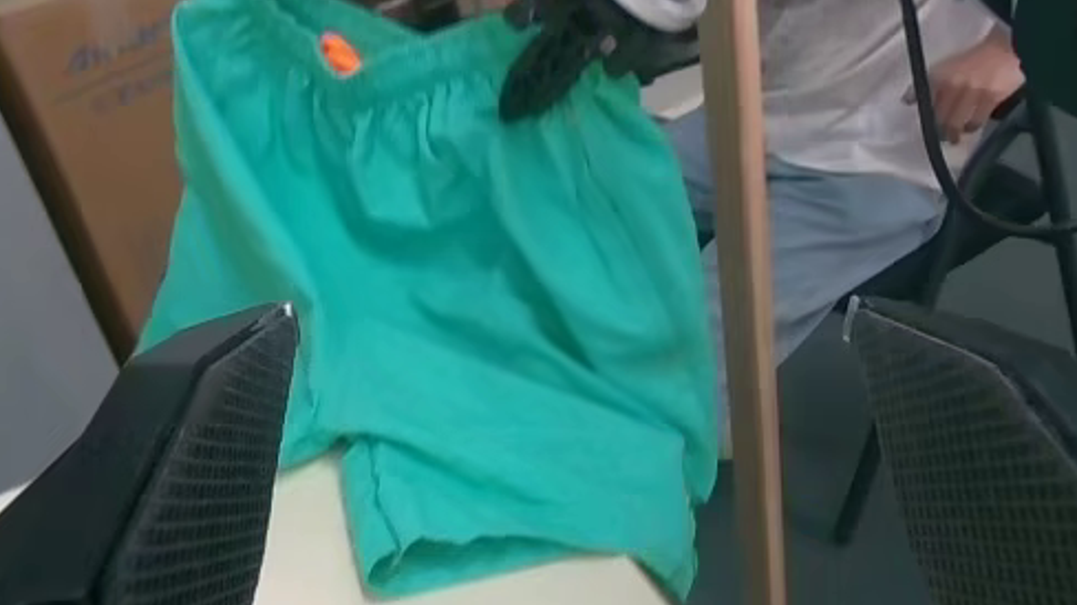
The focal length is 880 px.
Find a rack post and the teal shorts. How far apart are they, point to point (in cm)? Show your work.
Rack post: pixel (744, 270), depth ≈ 68.9 cm
Teal shorts: pixel (442, 270), depth ≈ 45.9 cm
Difference across the image ≈ 22.1 cm
Depth difference = 68.9 − 45.9 = 23.0 cm
Straight-line distance = √(difference across the image² + depth difference²) = √(22.1² + 23.0²) = 31.9 cm
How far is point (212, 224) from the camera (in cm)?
47.0
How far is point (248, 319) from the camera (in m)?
0.096
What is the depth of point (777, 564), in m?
0.772
